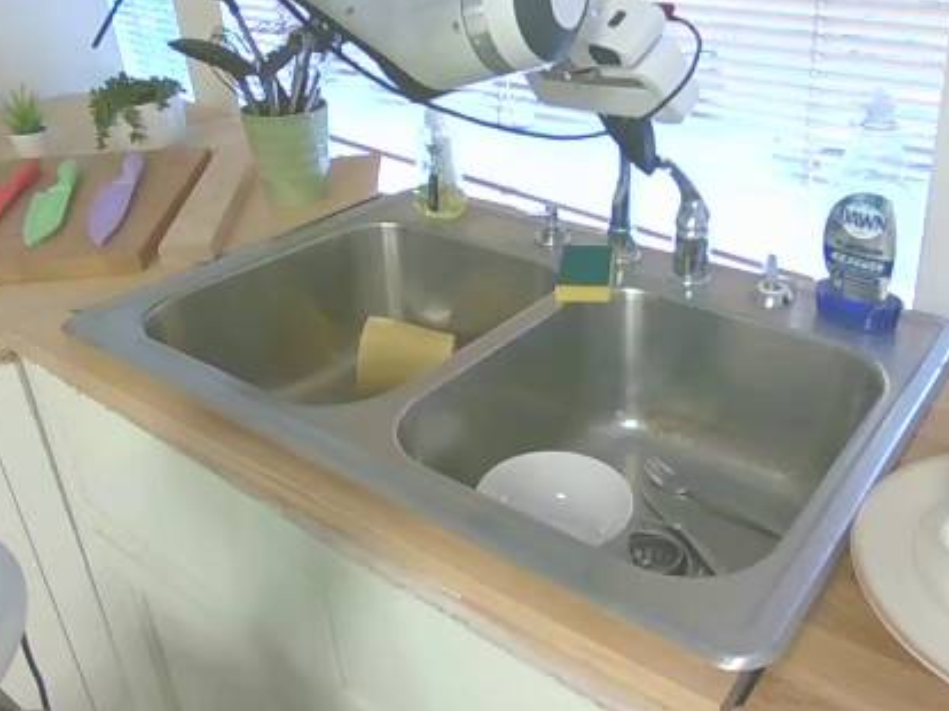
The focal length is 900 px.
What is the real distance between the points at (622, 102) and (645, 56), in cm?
7.3
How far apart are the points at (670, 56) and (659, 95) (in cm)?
3.6
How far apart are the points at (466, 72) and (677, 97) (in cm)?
19.7
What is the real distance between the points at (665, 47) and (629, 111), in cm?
8.5
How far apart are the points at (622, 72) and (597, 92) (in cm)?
7.5
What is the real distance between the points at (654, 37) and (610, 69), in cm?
4.9
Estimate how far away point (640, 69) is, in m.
0.80
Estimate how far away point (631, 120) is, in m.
0.90
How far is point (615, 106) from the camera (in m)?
0.88
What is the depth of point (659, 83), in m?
0.80
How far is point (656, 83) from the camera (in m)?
0.80
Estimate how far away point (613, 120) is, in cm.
91.7
